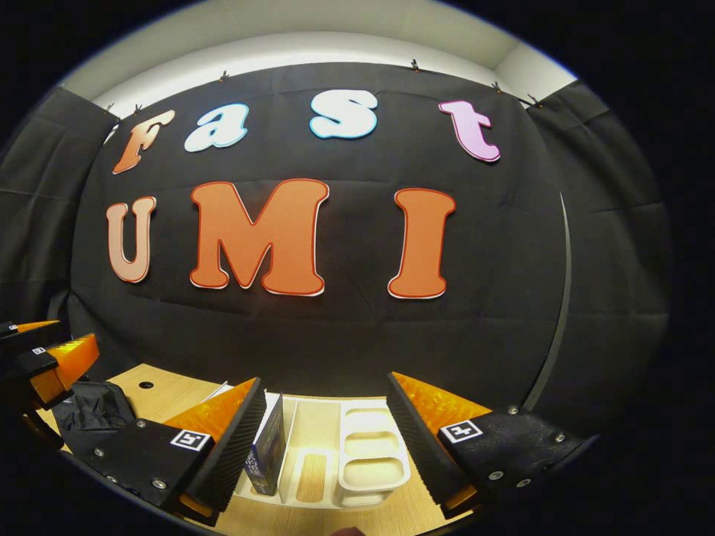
Of the wooden table at x=166, y=387 and the white desktop bookshelf at x=360, y=447, the one sitting further away is the wooden table.
Of the point at x=445, y=155 and the point at x=451, y=428, the one sitting further away is the point at x=445, y=155.
From the lens, the point at x=389, y=243 is about 23 in away.
